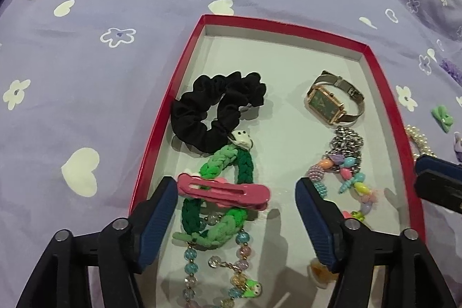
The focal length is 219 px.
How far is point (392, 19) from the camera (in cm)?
33.9
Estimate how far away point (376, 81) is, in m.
0.212
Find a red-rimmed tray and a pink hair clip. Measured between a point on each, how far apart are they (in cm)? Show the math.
Red-rimmed tray: pixel (155, 140), depth ~ 14.3 cm
Pink hair clip: pixel (225, 193), depth ~ 13.0 cm
Gap across the image ~ 5.9 cm
Depth gap = 14.3 - 13.0 = 1.3 cm
Straight-line distance = sqrt(gap across the image**2 + depth gap**2) = sqrt(5.9**2 + 1.3**2) = 6.0 cm
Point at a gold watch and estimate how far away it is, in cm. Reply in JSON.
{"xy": [332, 104], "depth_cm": 18.0}
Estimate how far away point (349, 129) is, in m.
0.187
